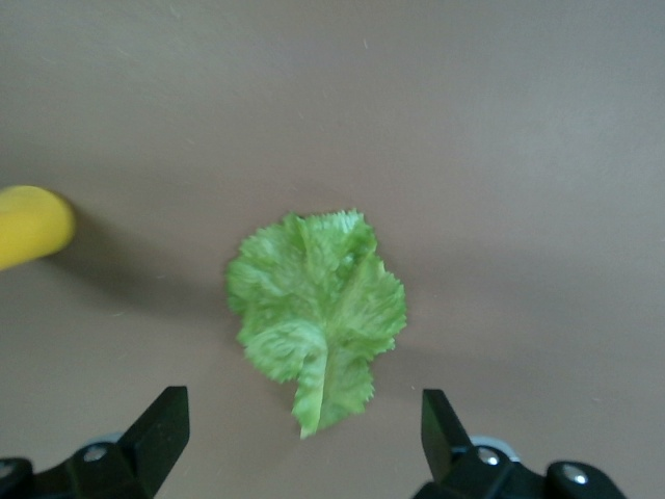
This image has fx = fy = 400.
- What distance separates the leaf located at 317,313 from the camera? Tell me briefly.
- The leaf located at 317,313 sits about 273 mm away.
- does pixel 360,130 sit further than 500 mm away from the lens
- No.
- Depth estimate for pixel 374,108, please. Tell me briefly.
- Roughly 255 mm.
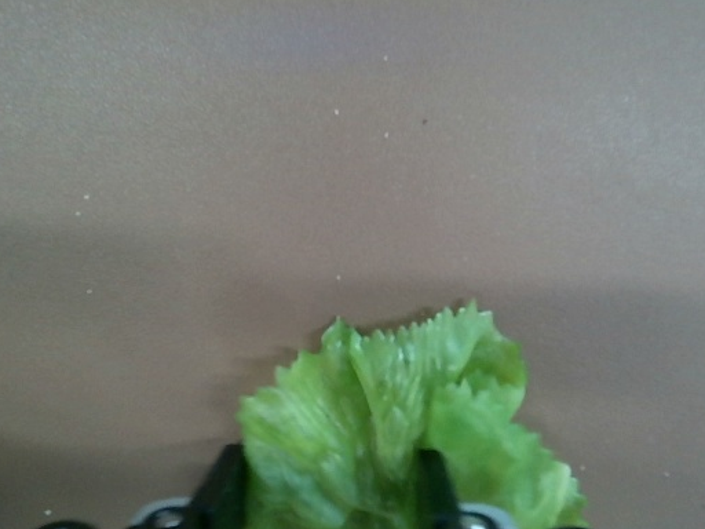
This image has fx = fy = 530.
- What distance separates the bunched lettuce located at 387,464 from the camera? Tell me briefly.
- The bunched lettuce located at 387,464 sits about 145 mm away.
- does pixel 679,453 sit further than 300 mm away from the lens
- No.
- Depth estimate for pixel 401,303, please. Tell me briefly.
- Roughly 156 mm.
